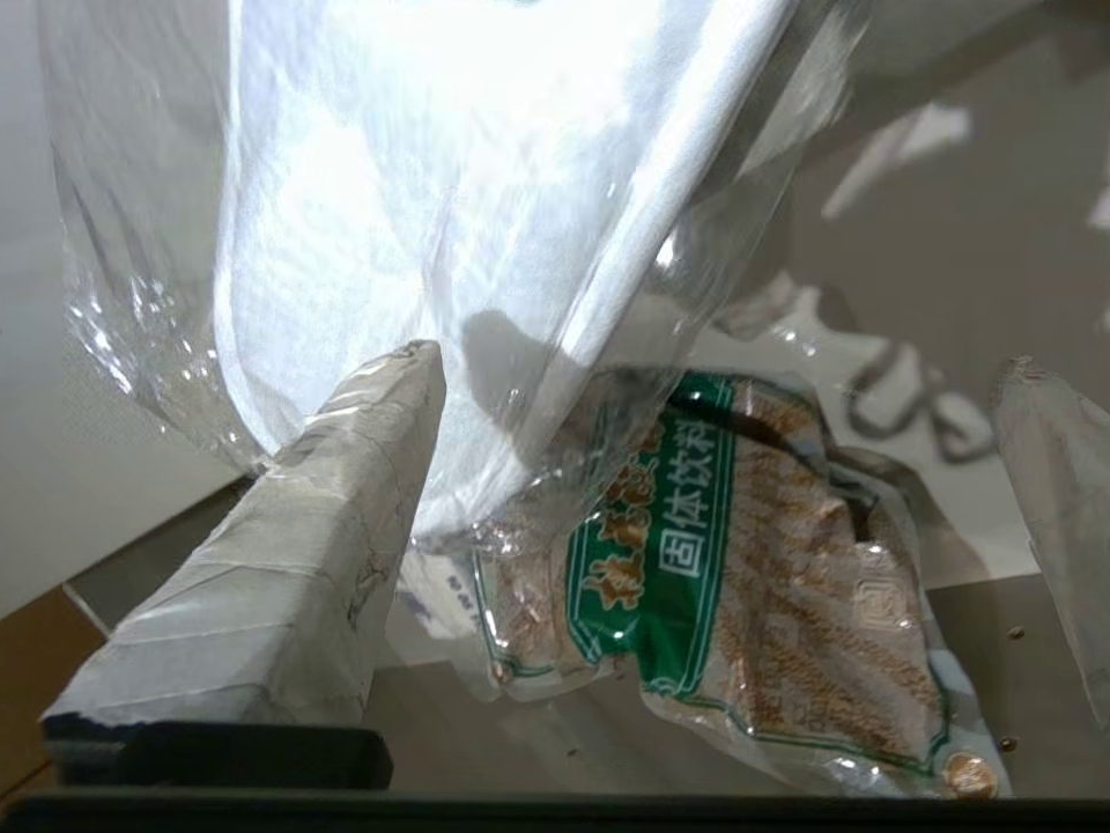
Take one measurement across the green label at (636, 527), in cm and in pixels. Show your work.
Physical size ≈ 6.2 cm
Opposite edges: (586, 520), (725, 540)
Size in the image = √((725 − 586)² + (540 − 520)²) = 140 px
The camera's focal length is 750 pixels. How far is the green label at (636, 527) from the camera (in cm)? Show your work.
Distance = focal length × physical size ÷ size in the image = 750 × 6.2 ÷ 140 = 33.2 cm
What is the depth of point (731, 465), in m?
0.354
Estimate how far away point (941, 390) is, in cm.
35.3
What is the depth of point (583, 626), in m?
0.322
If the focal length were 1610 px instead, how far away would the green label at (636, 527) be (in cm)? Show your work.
Distance = focal length × physical size ÷ size in the image = 1610 × 6.2 ÷ 140 = 71.3 cm
